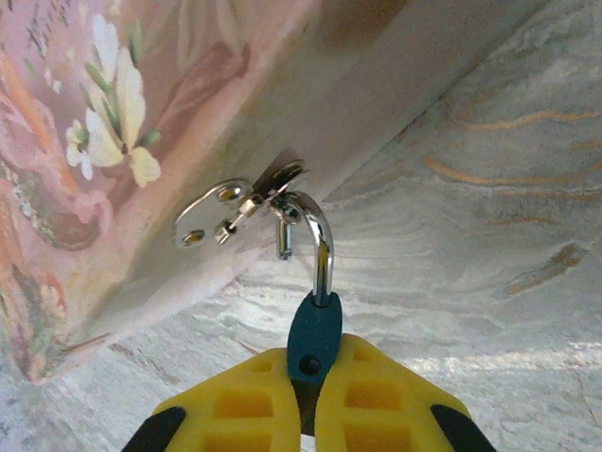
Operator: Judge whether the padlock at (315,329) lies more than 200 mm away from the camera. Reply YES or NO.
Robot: NO
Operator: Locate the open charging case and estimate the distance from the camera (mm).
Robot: not visible
